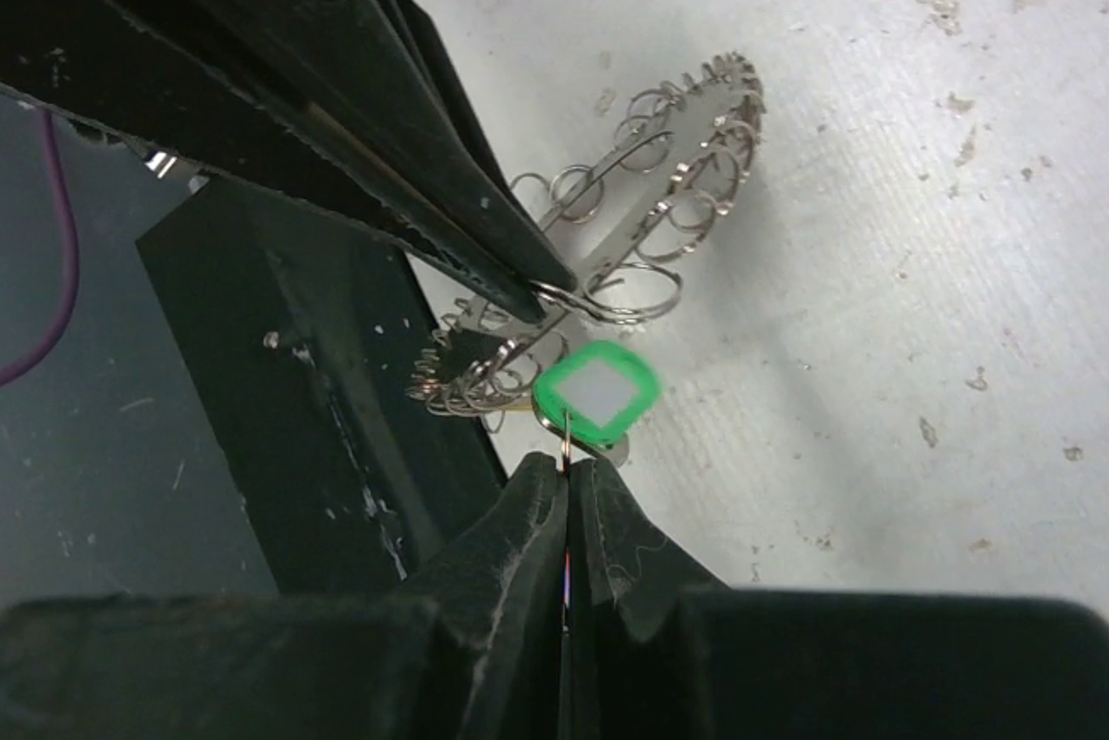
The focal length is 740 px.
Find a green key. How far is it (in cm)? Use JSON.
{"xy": [599, 387], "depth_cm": 16.7}
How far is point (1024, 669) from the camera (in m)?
0.032
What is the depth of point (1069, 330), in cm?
24.2
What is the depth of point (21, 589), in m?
0.424
